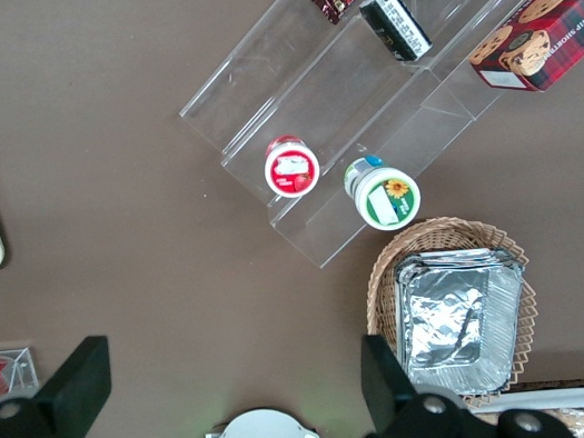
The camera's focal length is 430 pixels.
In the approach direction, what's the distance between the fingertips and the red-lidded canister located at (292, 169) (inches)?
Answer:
Estimated 11.1in.
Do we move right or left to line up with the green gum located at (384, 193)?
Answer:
Easy: right.
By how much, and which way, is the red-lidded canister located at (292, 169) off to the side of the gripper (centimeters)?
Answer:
Estimate: 3.6cm right.
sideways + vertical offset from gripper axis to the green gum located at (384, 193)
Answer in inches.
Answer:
It's 4.4in right and 0.9in up.
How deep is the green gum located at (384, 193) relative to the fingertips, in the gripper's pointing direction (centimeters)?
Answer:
About 22.3cm.
